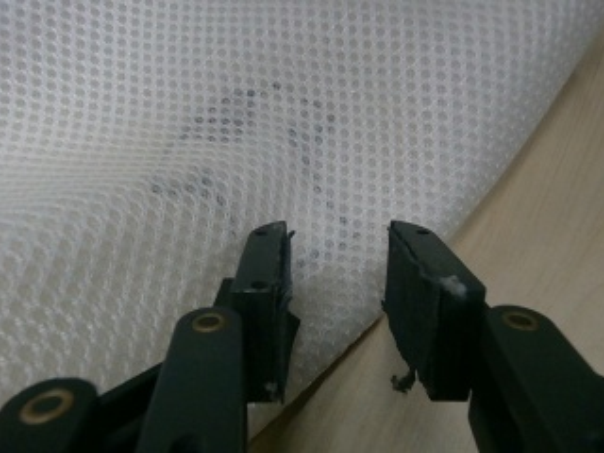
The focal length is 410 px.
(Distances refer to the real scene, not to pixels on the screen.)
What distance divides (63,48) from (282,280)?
5.27 inches

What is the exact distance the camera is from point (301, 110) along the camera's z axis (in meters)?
0.12

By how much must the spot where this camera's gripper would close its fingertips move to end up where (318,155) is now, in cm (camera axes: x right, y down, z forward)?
(-0.6, -2.7, 0.2)

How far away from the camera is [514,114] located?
0.14m

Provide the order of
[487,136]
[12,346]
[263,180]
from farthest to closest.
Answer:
[487,136] → [263,180] → [12,346]

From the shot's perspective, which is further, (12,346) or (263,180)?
(263,180)

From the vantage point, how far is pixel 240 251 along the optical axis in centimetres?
10.0

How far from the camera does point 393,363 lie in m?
0.10

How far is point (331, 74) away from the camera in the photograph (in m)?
0.12

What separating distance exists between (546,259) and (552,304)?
1.5cm

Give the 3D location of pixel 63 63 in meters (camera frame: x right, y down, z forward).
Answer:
(-0.088, -0.060, 0.150)

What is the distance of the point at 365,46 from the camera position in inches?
4.91

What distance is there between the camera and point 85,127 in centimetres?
14.3

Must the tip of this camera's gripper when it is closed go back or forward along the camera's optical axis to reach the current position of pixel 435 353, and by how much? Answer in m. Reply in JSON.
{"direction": "back", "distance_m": 0.043}

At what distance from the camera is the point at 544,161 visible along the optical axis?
5.71 inches

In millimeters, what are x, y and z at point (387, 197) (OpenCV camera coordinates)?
(23, -8, 110)

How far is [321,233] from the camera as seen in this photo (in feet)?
0.34

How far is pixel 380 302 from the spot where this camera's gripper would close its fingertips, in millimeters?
20

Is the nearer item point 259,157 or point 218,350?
point 218,350

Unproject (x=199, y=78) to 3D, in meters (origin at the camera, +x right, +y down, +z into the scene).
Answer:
(-0.038, -0.054, 0.150)

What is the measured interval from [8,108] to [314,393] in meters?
0.14

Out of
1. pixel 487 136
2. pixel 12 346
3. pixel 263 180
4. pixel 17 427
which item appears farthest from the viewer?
pixel 487 136

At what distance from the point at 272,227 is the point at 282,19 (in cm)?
9.2

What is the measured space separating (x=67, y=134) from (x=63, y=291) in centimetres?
7.4

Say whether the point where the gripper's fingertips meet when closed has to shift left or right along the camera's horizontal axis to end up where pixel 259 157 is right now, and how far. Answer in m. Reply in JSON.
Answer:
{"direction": "left", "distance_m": 0.023}

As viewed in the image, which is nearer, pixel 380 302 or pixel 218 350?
pixel 218 350

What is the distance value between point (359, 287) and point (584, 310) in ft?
0.24
